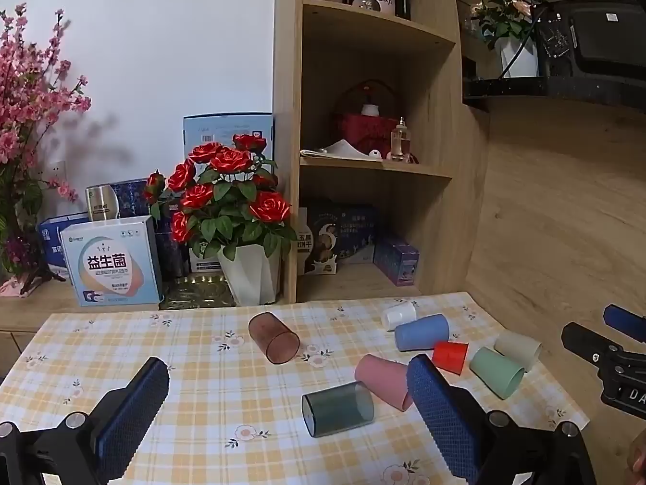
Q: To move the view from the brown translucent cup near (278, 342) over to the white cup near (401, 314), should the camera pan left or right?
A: Right
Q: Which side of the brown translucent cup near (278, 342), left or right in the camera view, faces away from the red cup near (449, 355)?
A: Left
